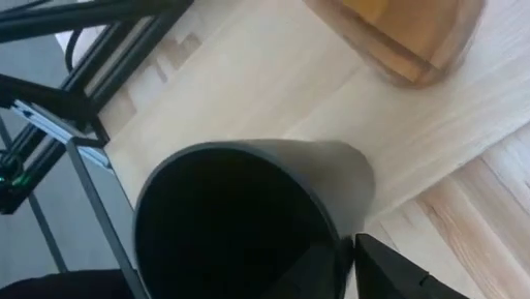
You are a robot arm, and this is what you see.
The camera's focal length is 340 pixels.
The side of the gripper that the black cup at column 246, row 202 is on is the left.
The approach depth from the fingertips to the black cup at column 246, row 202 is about 0.05 m.
